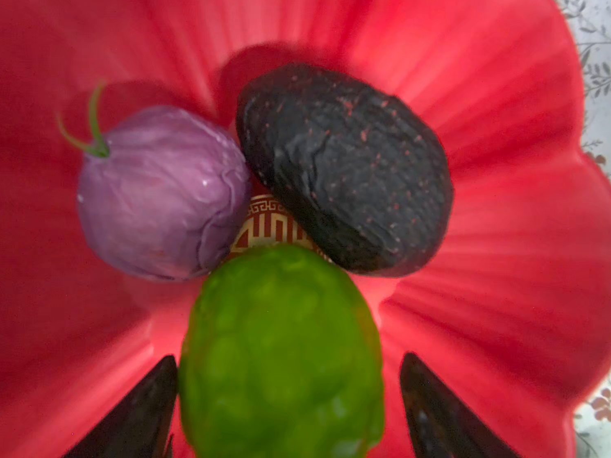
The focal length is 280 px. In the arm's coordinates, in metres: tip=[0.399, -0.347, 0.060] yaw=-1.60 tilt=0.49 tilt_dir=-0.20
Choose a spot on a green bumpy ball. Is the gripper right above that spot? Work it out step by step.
Green bumpy ball: pixel (278, 307)
Going straight down, the gripper lands at: (285, 372)
Offset right in the image ≈ -0.003 m
Offset up in the image ≈ 0.025 m
Image right, in the arm's axes = (cos(yaw), sin(yaw)) = (cos(-1.60), sin(-1.60)) = (-0.029, -1.000)
Image up, in the arm's axes = (-sin(yaw), cos(yaw)) = (1.000, -0.029)
Move = offset right · image right + offset up · image up = -0.003 · (-0.029, -1.000) + 0.025 · (1.000, -0.029) = (0.025, 0.002) m
New position = tip + move = (0.399, -0.347) + (0.025, 0.002) = (0.424, -0.345) m
Length of the move = √(0.025² + 0.002²) = 0.025 m
Lined up (within 0.02 m)? 0.025 ≥ 0.02, so no
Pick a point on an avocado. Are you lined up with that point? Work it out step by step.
Avocado: pixel (345, 166)
Going straight down, the gripper lands at: (285, 372)
Offset right in the image ≈ 0.018 m
Offset up in the image ≈ 0.064 m
Image right, in the arm's axes = (cos(yaw), sin(yaw)) = (cos(-1.60), sin(-1.60)) = (-0.029, -1.000)
Image up, in the arm's axes = (-sin(yaw), cos(yaw)) = (1.000, -0.029)
Move = offset right · image right + offset up · image up = 0.018 · (-0.029, -1.000) + 0.064 · (1.000, -0.029) = (0.063, -0.020) m
New position = tip + move = (0.399, -0.347) + (0.063, -0.020) = (0.462, -0.367) m
Length of the move = √(0.063² + (-0.020)²) = 0.066 m
Lined up (within 0.02 m)? 0.066 ≥ 0.02, so no
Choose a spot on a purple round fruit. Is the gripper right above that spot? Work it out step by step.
Purple round fruit: pixel (163, 196)
Going straight down, the gripper lands at: (285, 372)
Offset right in the image ≈ -0.036 m
Offset up in the image ≈ 0.055 m
Image right, in the arm's axes = (cos(yaw), sin(yaw)) = (cos(-1.60), sin(-1.60)) = (-0.029, -1.000)
Image up, in the arm's axes = (-sin(yaw), cos(yaw)) = (1.000, -0.029)
Move = offset right · image right + offset up · image up = -0.036 · (-0.029, -1.000) + 0.055 · (1.000, -0.029) = (0.056, 0.034) m
New position = tip + move = (0.399, -0.347) + (0.056, 0.034) = (0.455, -0.313) m
Length of the move = √(0.056² + 0.034²) = 0.066 m
Lined up (within 0.02 m)? 0.066 ≥ 0.02, so no
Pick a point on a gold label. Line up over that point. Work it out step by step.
Gold label: pixel (267, 225)
Going straight down, the gripper lands at: (285, 372)
Offset right in the image ≈ -0.004 m
Offset up in the image ≈ 0.046 m
Image right, in the arm's axes = (cos(yaw), sin(yaw)) = (cos(-1.60), sin(-1.60)) = (-0.029, -1.000)
Image up, in the arm's axes = (-sin(yaw), cos(yaw)) = (1.000, -0.029)
Move = offset right · image right + offset up · image up = -0.004 · (-0.029, -1.000) + 0.046 · (1.000, -0.029) = (0.046, 0.003) m
New position = tip + move = (0.399, -0.347) + (0.046, 0.003) = (0.445, -0.344) m
Length of the move = √(0.046² + 0.003²) = 0.046 m
Lined up already (within 0.02 m)? 0.046 ≥ 0.02, so no
